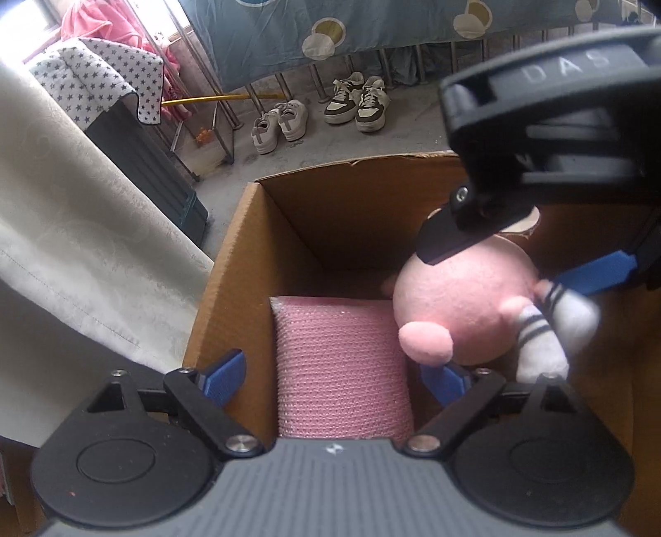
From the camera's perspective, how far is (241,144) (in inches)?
48.87

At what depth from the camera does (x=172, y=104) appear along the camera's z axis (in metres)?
1.087

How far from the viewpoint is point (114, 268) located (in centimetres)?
46.2

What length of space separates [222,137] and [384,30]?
2.690 ft

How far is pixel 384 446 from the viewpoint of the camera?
0.198ft

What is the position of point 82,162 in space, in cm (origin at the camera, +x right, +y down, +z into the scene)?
(-43.6, -21.1, 37.1)

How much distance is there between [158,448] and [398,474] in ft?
0.167

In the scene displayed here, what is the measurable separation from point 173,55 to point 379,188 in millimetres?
1637

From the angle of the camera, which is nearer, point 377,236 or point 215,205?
point 377,236

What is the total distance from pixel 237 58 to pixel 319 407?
1.359 meters

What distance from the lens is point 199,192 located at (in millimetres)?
1153

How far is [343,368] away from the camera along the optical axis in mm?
182

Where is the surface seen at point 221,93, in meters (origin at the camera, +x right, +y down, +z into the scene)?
(-0.529, -0.894, 1.186)

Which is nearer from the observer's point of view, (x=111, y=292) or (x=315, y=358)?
(x=315, y=358)

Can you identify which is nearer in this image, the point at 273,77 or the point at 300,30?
the point at 300,30

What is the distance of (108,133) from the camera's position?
57.6 cm

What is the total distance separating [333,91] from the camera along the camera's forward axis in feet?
3.671

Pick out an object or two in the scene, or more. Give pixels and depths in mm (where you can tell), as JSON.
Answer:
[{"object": "curtain", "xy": [74, 248], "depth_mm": 384}, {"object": "mesh sponge", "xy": [343, 372]}]
